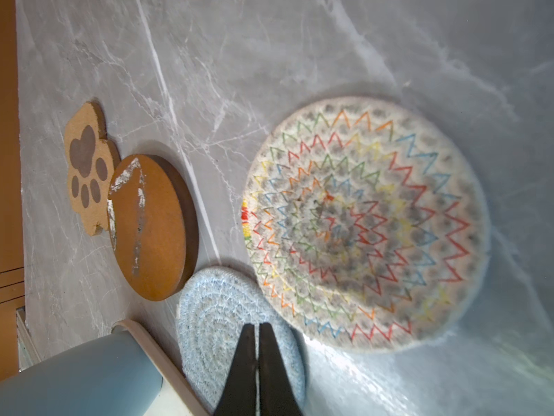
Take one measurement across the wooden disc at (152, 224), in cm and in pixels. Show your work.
Real span: about 10.4 cm
Edges: (146, 155), (160, 300)
Span in pixels = sqrt((160 - 146)^2 + (300 - 155)^2) = 146 px
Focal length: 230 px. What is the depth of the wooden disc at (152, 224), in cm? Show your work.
Depth = focal length * real span / span in pixels = 230 * 10.4 / 146 = 16.4 cm
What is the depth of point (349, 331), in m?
0.107
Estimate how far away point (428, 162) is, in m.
0.085
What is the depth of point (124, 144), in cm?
20.9
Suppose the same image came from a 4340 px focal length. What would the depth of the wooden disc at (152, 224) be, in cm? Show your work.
Depth = focal length * real span / span in pixels = 4340 * 10.4 / 146 = 309.2 cm
